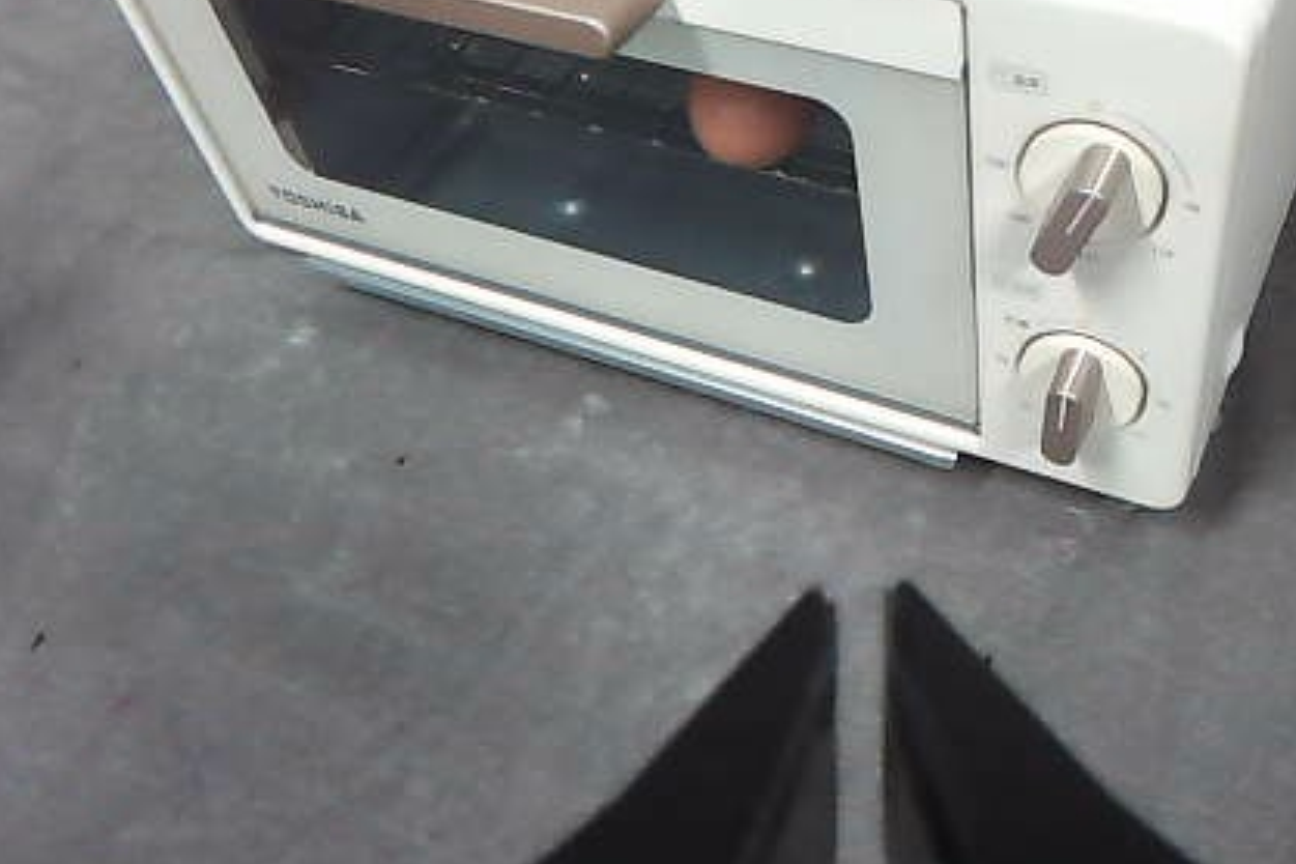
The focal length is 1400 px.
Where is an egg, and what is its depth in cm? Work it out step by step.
Pixel: (747, 125)
Opposite edges: (687, 112), (802, 139)
Apparent size = sqrt((802 - 687)^2 + (139 - 112)^2) = 118 px
True size ≈ 3.6 cm
Depth = focal length * true size / apparent size = 1400 * 3.6 / 118 = 42.7 cm
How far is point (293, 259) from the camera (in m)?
0.56
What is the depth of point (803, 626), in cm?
11.3
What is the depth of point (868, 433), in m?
0.45
